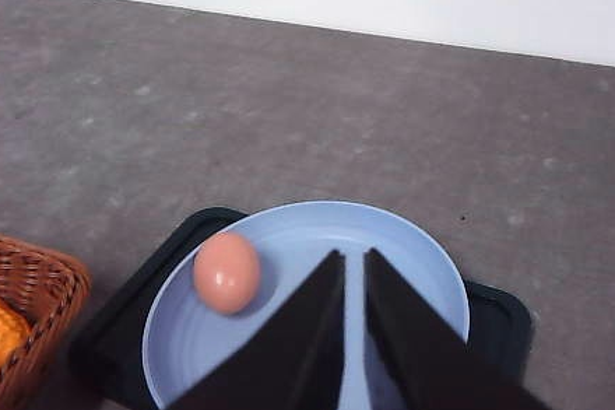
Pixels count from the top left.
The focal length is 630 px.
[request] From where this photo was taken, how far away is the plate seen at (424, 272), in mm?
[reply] About 430 millimeters.
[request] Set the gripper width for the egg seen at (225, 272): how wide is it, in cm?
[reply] About 4 centimeters.
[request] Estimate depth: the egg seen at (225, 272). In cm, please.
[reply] About 41 centimeters.
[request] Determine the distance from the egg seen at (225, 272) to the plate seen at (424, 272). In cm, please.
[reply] About 13 centimeters.
